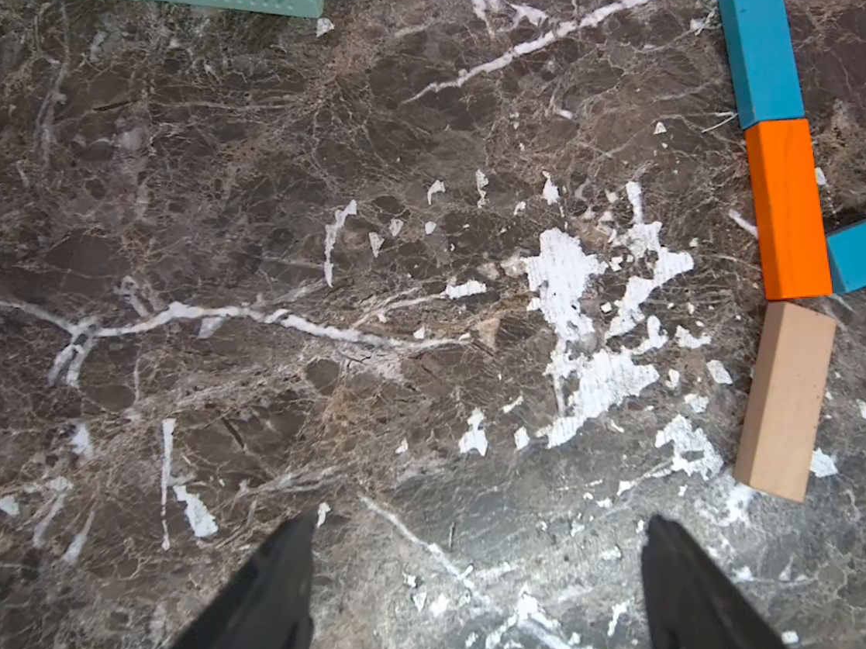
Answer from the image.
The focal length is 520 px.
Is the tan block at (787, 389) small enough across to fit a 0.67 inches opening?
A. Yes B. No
B. No
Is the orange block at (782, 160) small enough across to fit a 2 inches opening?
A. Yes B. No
A. Yes
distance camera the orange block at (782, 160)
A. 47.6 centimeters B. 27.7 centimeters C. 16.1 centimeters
B. 27.7 centimeters
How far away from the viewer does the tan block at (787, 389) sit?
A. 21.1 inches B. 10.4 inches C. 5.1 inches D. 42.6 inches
B. 10.4 inches
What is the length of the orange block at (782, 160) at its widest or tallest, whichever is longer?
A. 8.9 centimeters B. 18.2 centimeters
A. 8.9 centimeters
